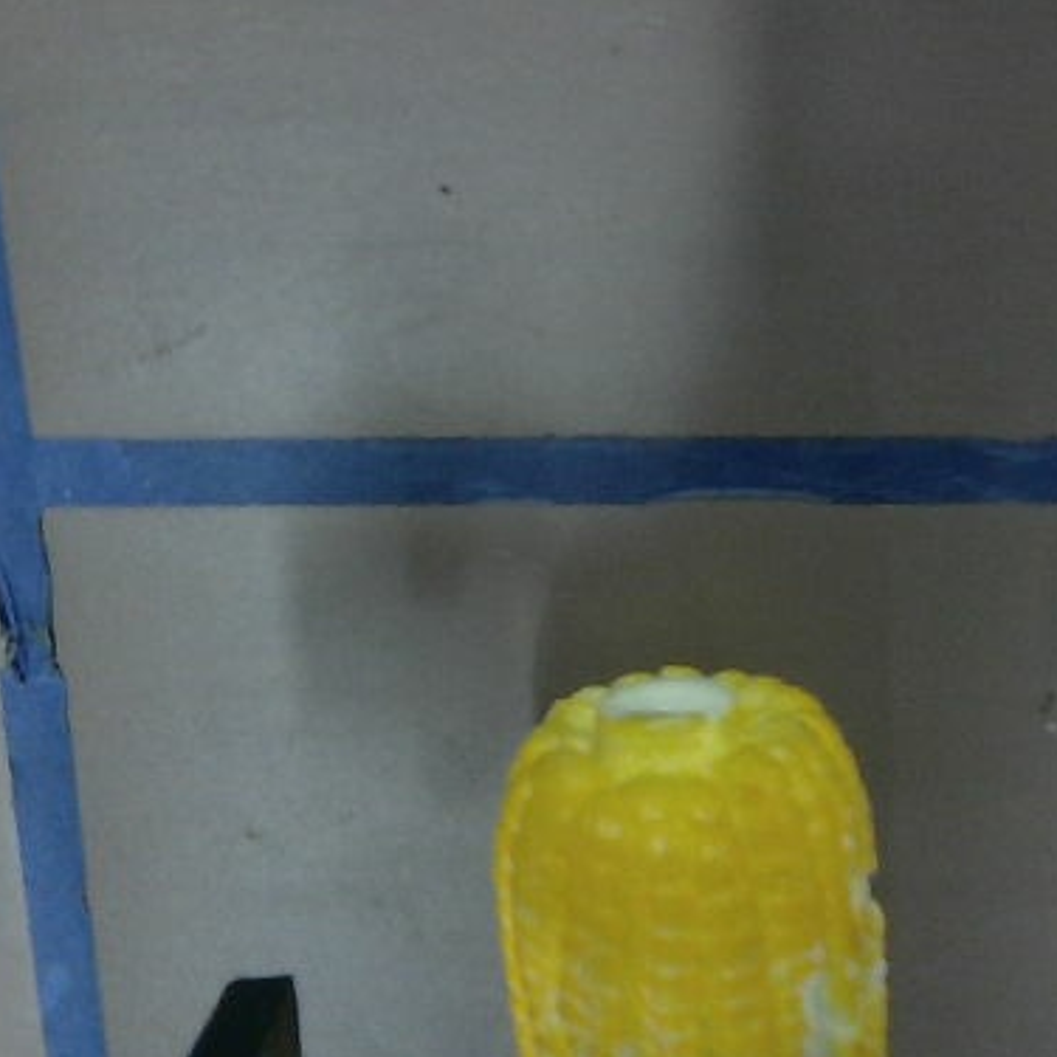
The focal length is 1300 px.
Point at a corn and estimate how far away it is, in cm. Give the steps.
Pixel: (686, 911)
Edges: (504, 944), (884, 934)
Apparent size = √((884 - 504)² + (944 - 934)²) = 380 px
Real size ≈ 4.9 cm
Depth = focal length × real size / apparent size = 1300 × 4.9 / 380 = 16.8 cm
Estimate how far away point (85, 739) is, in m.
0.197
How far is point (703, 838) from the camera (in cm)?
15.5
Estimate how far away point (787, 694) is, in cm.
17.4
